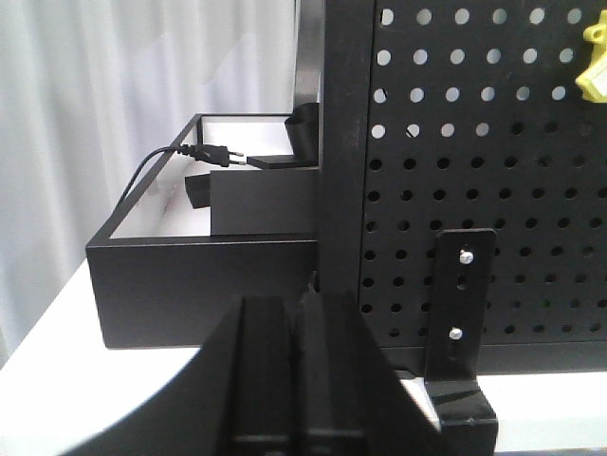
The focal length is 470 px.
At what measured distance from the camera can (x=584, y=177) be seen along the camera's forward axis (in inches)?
8.82

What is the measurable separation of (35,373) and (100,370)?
37mm

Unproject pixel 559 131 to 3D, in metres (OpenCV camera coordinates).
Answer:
(0.123, -0.035, 0.215)

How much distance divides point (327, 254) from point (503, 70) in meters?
0.12

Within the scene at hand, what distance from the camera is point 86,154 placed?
3.194 feet

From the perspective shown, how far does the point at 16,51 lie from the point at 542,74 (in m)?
0.94

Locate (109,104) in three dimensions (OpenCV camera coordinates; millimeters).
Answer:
(-358, -206, 923)

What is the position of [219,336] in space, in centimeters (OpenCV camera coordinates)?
(-1.4, 2.5, 9.0)

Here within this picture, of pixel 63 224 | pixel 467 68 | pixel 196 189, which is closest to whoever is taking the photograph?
pixel 467 68

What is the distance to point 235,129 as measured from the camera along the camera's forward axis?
2.154 ft

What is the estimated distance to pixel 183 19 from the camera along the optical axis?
34.62 inches

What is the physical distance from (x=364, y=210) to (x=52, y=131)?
86.6 centimetres

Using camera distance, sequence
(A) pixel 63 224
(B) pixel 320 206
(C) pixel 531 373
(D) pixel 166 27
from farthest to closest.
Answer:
(A) pixel 63 224, (D) pixel 166 27, (C) pixel 531 373, (B) pixel 320 206

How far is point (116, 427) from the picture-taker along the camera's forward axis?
0.06 meters

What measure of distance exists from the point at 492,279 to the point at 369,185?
0.09m

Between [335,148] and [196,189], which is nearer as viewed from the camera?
[335,148]

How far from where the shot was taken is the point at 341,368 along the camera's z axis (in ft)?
0.28

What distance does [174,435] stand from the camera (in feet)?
0.20

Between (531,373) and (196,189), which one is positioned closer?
(531,373)

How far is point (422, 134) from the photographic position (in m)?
0.21

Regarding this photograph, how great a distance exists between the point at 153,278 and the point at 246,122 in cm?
41.4

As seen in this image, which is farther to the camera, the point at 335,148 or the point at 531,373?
the point at 531,373

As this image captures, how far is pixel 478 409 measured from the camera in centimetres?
24.6
